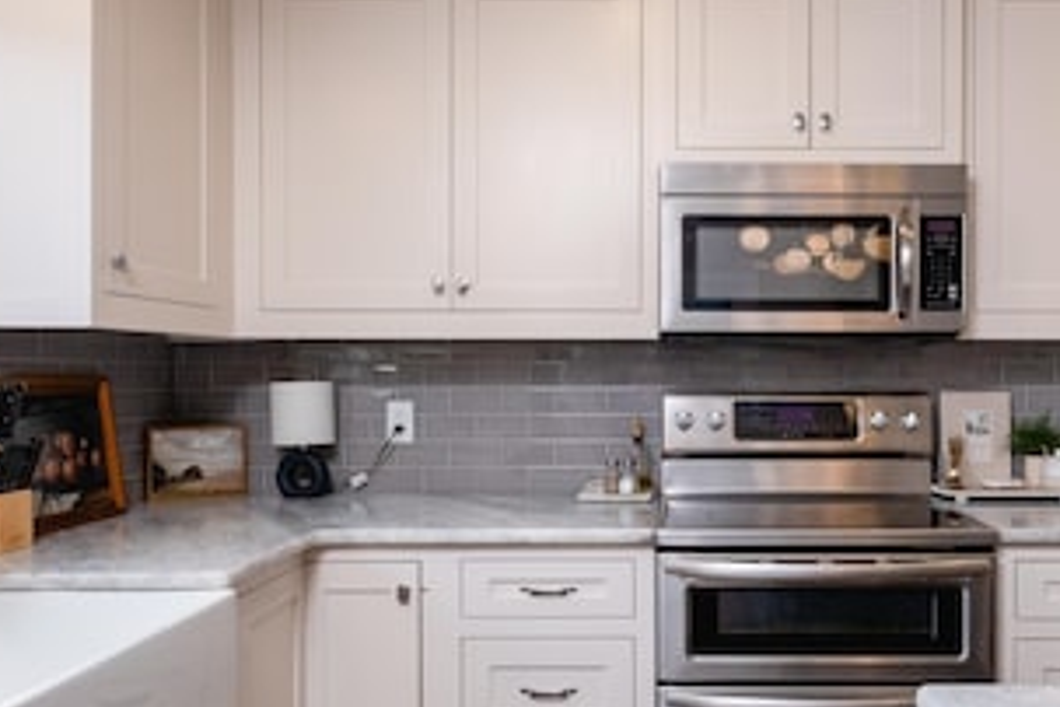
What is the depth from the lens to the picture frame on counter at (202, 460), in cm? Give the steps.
Edges: (144, 462), (248, 462)
True span parallel to the image plane ≈ 28.8 cm
Span in the image = 248 − 144 = 104 px
Focal length ≈ 970 px
Distance from the camera = focal length × true span ÷ span in the image = 970 × 28.8 ÷ 104 = 268.6 cm
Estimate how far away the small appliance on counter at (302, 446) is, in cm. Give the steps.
Edges: (302, 379), (302, 499)
True span parallel to the image plane ≈ 32.8 cm
Span in the image = 499 − 379 = 120 px
Distance from the camera = focal length × true span ÷ span in the image = 970 × 32.8 ÷ 120 = 265.1 cm
